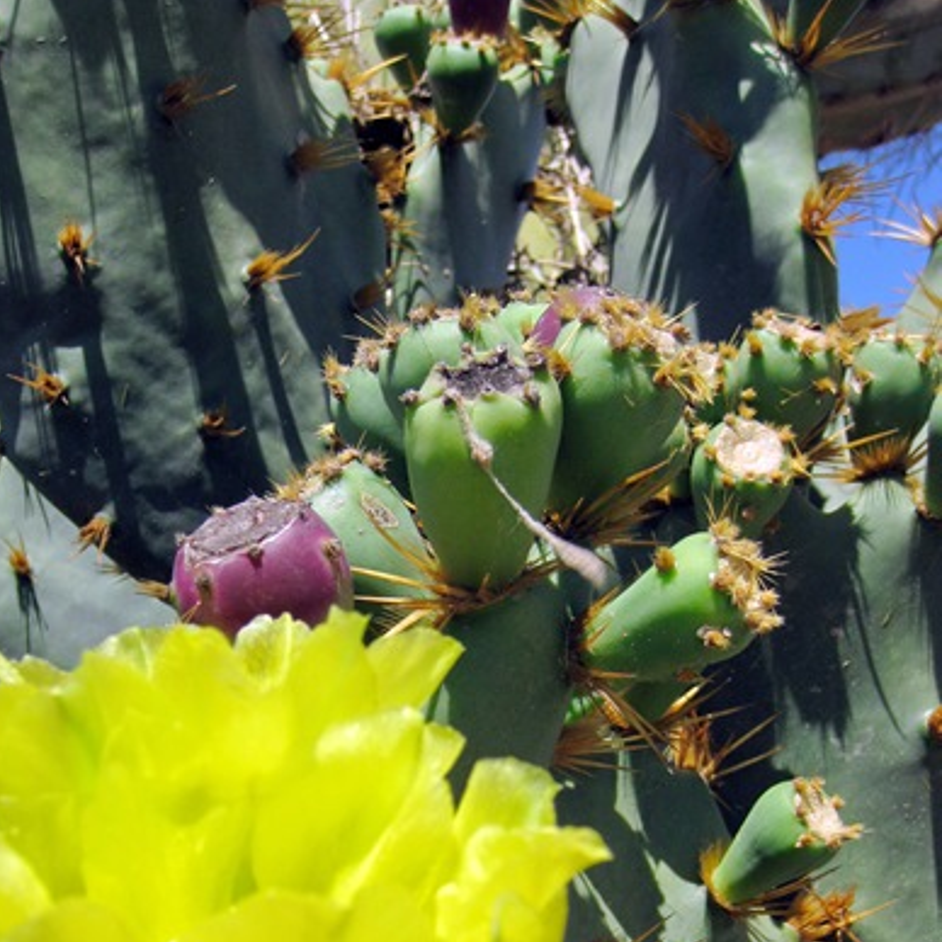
1. How much further away from here is the cactus fruit located at (481, 464) than the yellow cactus flower located at (234, 884)?
Depth difference is 8.6 cm.
2. How much further away from here is pixel (530, 583) than pixel (127, 763)?
Depth difference is 12.2 cm.
3. How much further away from here is the purple cactus fruit located at (260, 566) than pixel (190, 795)?
Depth difference is 9.5 cm.
4. Give me the range from the camera to pixel (545, 630).
Looks like 48.8 cm.
5. The cactus fruit located at (481, 464) to the yellow cactus flower located at (234, 884), how far?
Around 11.8 cm.
6. Estimate the true distance between pixel (545, 630) and pixel (190, 795).
14.4 cm
7. Please estimate how far pixel (530, 583) lies from the purple cactus fruit located at (260, 566).
It's about 5.7 cm.
